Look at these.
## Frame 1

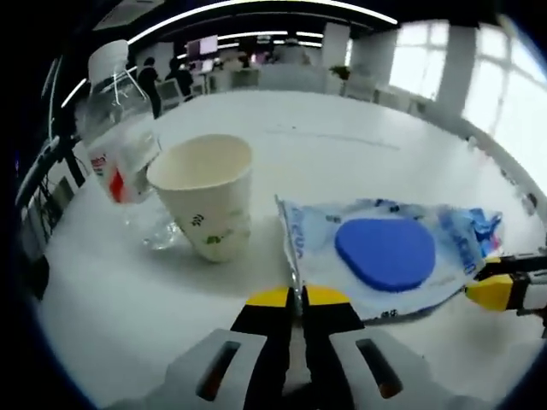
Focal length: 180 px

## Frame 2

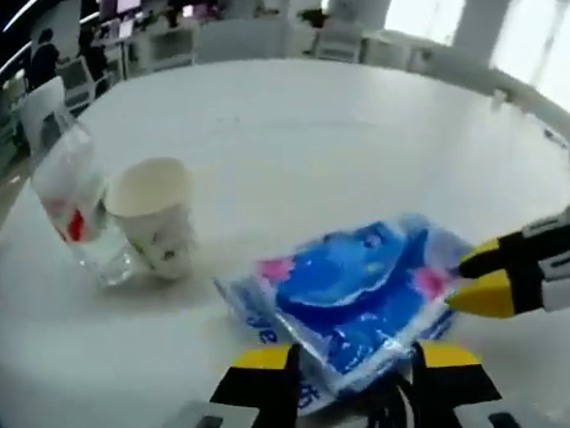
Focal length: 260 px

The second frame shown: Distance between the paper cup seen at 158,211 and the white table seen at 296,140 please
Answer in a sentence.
The paper cup seen at 158,211 and the white table seen at 296,140 sit about 27.0 centimeters from each other.
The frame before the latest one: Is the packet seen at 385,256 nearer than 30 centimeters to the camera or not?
yes
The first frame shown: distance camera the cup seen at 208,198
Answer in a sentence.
Measured from the camera, the cup seen at 208,198 is 8.4 centimeters away.
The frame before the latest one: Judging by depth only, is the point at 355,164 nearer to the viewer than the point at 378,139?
yes
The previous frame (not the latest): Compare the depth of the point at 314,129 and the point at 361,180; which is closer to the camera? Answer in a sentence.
Out of the point at 314,129 and the point at 361,180, closest to the camera is the point at 361,180.
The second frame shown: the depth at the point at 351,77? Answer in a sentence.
As far as I can tell, the point at 351,77 is 70.3 centimeters from the camera.
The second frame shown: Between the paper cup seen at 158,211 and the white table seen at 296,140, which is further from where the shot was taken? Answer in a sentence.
Of the white table seen at 296,140 and the paper cup seen at 158,211, the one farther from the camera is the white table.
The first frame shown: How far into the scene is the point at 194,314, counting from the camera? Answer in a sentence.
As far as I can tell, the point at 194,314 is 10.4 centimeters from the camera.
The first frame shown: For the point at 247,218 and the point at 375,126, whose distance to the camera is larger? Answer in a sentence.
For the point at 247,218 versus the point at 375,126, the deeper object is the point at 375,126.
